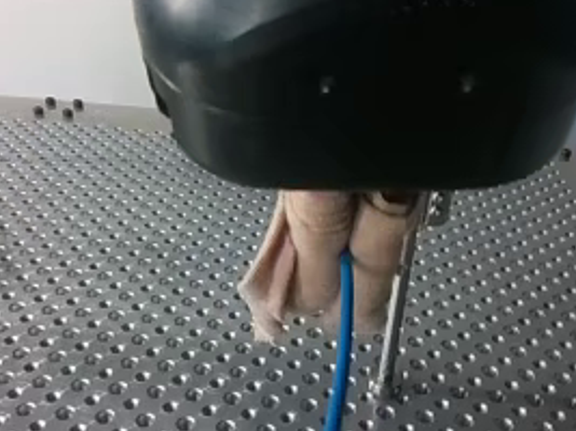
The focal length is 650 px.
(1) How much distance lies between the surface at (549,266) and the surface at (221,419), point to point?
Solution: About 27.0 cm.
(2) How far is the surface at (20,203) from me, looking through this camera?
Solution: About 51.5 cm.
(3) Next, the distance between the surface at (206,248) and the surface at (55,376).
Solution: About 15.0 cm.
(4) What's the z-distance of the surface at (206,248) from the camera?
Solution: About 46.8 cm.
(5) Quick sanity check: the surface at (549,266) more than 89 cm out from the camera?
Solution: No.
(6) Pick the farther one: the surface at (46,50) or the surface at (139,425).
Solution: The surface at (46,50).
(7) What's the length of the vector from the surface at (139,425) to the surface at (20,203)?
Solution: About 25.9 cm.
